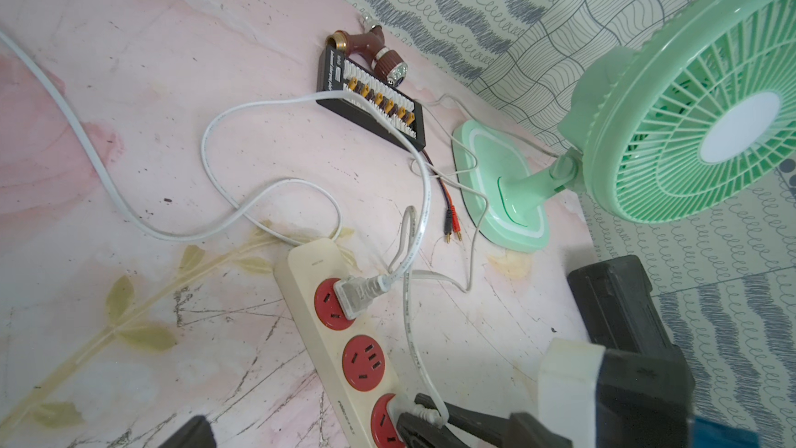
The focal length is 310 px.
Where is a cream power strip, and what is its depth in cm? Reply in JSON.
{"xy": [343, 345], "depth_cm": 22.4}
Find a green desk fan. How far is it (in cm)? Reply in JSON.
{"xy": [684, 118], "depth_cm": 26.7}
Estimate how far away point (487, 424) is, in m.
0.188
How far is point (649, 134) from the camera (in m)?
0.277
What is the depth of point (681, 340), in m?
0.582
